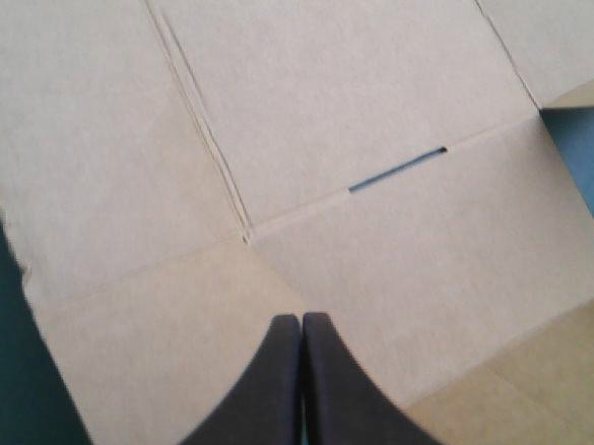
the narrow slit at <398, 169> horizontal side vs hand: right
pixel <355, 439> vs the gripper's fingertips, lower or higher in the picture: lower
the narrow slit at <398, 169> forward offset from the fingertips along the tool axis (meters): 0.168
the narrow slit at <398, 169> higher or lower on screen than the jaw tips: higher
